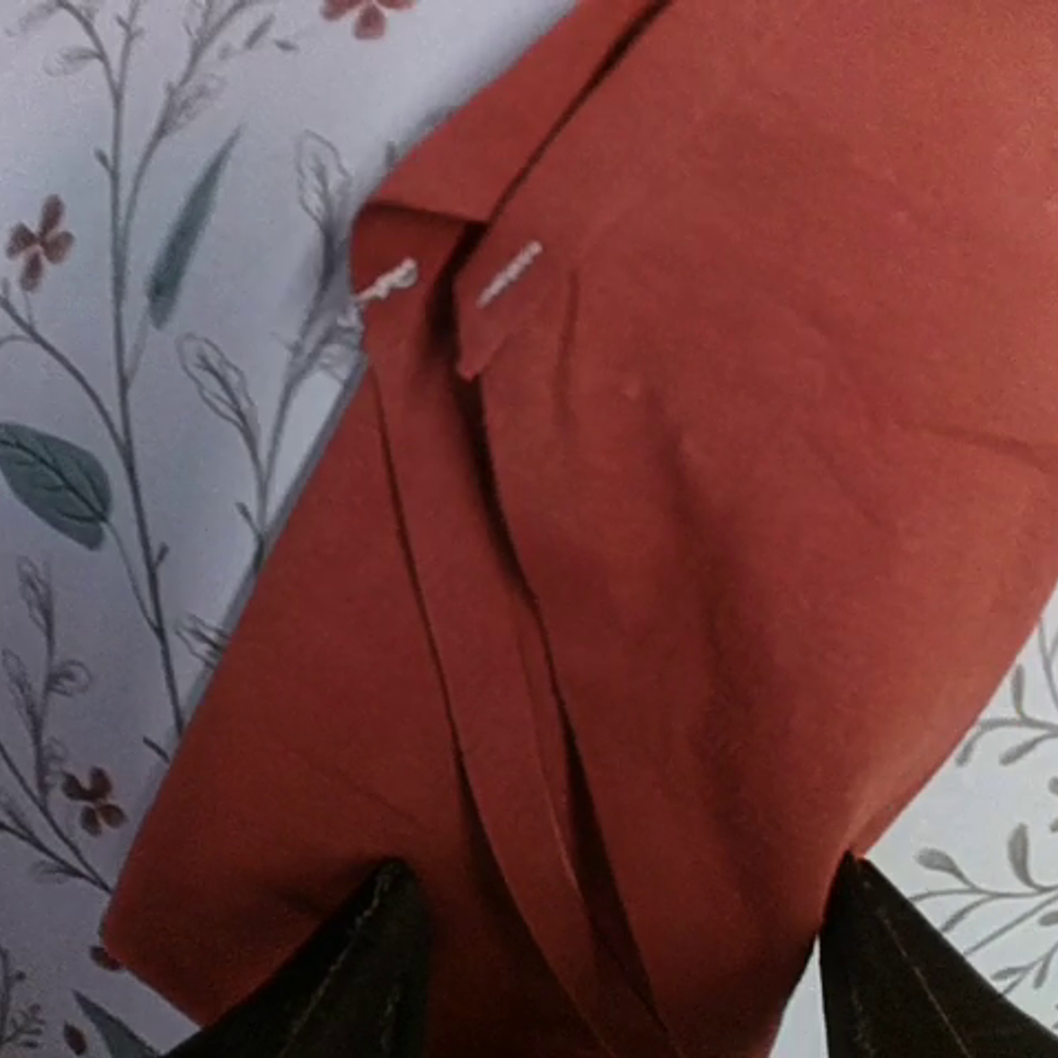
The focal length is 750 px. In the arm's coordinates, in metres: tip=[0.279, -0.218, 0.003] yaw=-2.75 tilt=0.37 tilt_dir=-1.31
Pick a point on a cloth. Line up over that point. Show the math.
Cloth: pixel (543, 666)
Going straight down, the gripper lands at: (624, 898)
Error right in the picture ≈ -0.010 m
Error up in the picture ≈ 0.037 m
Picture right, in the arm's axes = (cos(yaw), sin(yaw)) = (cos(-2.75), sin(-2.75)) = (-0.924, -0.382)
Picture up, in the arm's axes = (-sin(yaw), cos(yaw)) = (0.382, -0.924)
Move = error right × picture right + error up × picture up = -0.010 × (-0.924, -0.382) + 0.037 × (0.382, -0.924) = (0.023, -0.030) m
Target = tip + move = (0.279, -0.218) + (0.023, -0.030) = (0.302, -0.248) m
Distance to move = √(0.023² + (-0.030)²) = 0.038 m
Lined up before the move (within 0.02 m)? 0.038 ≥ 0.02, so no
